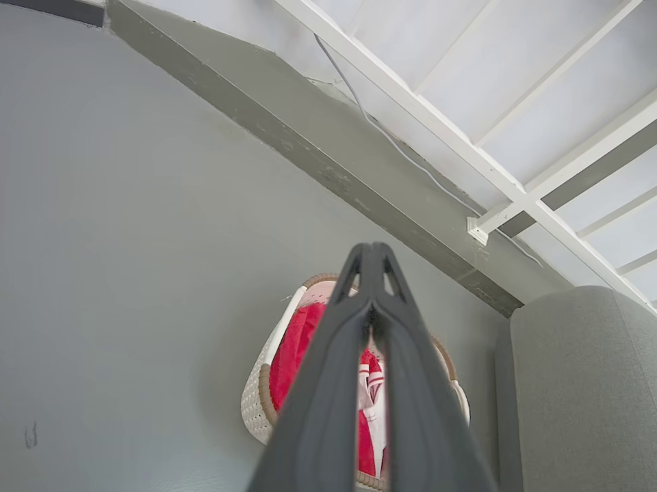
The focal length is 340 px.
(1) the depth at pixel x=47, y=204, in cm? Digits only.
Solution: 48.4
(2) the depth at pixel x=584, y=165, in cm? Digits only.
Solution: 71.4
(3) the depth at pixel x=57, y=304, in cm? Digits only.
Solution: 43.4
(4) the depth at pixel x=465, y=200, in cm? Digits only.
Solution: 102.8
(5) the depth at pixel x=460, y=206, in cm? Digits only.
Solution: 98.7
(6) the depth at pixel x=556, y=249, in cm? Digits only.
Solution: 110.9
